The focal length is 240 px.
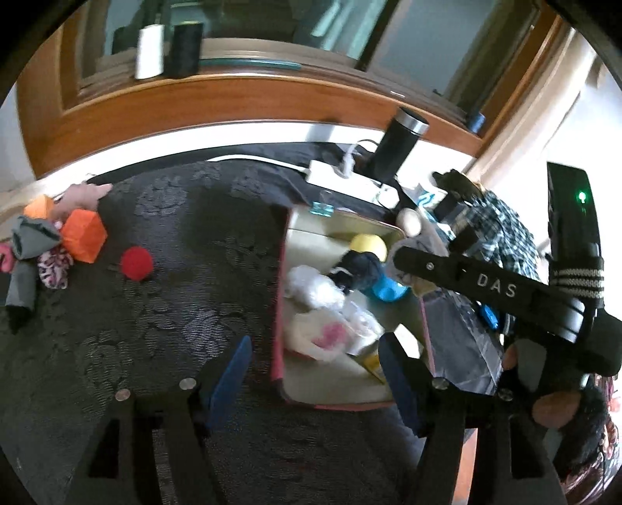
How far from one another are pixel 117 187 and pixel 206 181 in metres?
0.17

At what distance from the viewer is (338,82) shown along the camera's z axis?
413 millimetres

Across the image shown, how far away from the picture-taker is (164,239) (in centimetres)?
27.9

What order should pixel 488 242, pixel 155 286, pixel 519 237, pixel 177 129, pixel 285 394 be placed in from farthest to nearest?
1. pixel 519 237
2. pixel 488 242
3. pixel 177 129
4. pixel 155 286
5. pixel 285 394

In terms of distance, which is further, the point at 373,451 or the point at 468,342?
the point at 468,342

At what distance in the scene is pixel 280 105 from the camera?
40.2 centimetres

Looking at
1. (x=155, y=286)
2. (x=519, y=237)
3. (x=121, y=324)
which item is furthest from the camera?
(x=519, y=237)

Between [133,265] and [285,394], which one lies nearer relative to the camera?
[285,394]

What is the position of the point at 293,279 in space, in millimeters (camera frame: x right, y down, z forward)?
(-24, 8, 271)

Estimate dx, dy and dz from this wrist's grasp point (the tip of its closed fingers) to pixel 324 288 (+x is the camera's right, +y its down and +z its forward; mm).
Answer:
(11, -17, 130)

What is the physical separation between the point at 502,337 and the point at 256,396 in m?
0.48

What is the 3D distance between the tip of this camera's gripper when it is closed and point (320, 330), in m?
0.10

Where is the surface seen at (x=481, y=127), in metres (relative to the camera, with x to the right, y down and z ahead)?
(0.782, -0.675, 0.758)

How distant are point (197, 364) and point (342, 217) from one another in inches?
10.38

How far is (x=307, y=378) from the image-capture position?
0.24m

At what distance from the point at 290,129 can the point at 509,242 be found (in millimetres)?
835

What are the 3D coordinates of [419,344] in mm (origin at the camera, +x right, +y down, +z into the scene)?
(123, 85, 253)

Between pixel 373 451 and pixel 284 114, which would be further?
pixel 284 114

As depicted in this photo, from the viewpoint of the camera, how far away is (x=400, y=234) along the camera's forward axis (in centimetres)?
34.3

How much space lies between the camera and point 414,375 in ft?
0.26

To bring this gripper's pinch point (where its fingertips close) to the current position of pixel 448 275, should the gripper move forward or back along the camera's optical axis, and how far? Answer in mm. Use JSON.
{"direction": "back", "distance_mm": 27}

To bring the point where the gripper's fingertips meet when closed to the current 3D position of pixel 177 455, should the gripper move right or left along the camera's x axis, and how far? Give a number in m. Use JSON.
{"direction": "left", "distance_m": 0.037}

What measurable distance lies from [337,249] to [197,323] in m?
0.22

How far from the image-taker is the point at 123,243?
0.25 metres

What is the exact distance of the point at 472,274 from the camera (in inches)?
3.67

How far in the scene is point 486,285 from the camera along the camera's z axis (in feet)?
0.29

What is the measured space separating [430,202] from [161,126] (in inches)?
24.74
